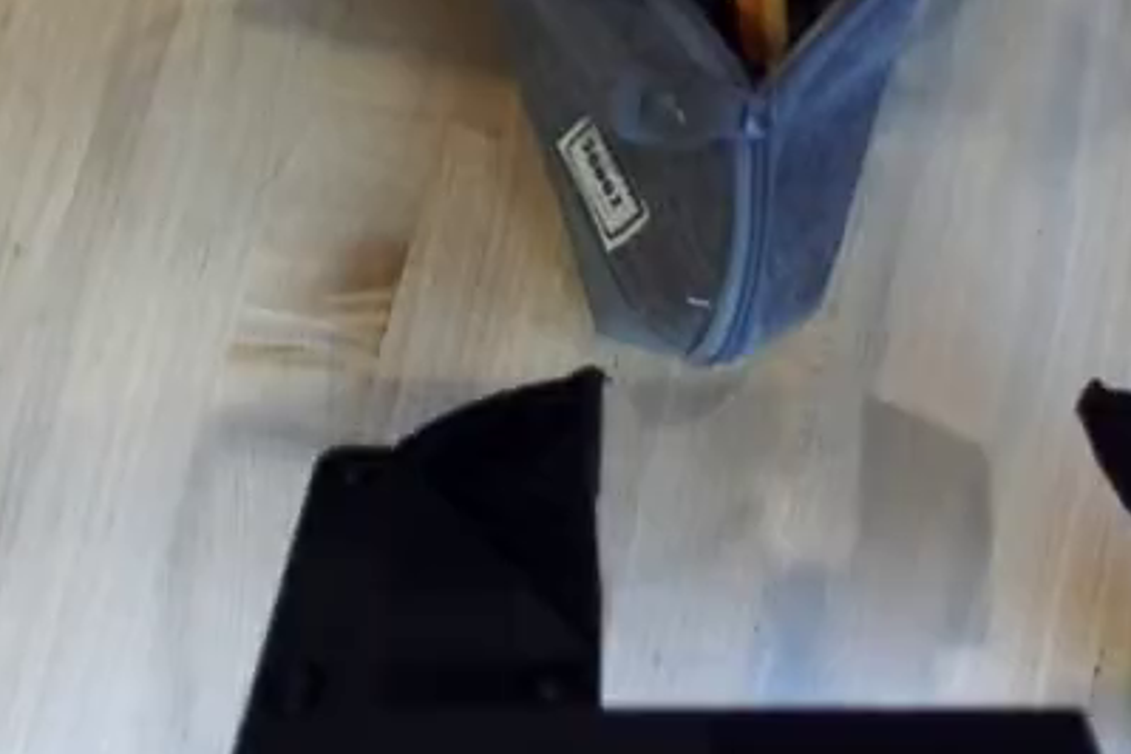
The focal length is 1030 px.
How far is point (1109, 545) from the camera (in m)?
0.340
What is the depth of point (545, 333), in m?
0.335
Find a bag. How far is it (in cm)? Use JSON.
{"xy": [704, 157], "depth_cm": 26.1}
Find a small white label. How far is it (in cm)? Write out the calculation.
Pixel: (622, 214)
Edges: (575, 126), (631, 238)
Size in pixels = √((631 - 575)² + (238 - 126)²) = 125 px
Physical size ≈ 3.8 cm
Depth = focal length · physical size / size in pixels = 1030 · 3.8 / 125 = 31.3 cm
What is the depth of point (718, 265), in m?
0.270
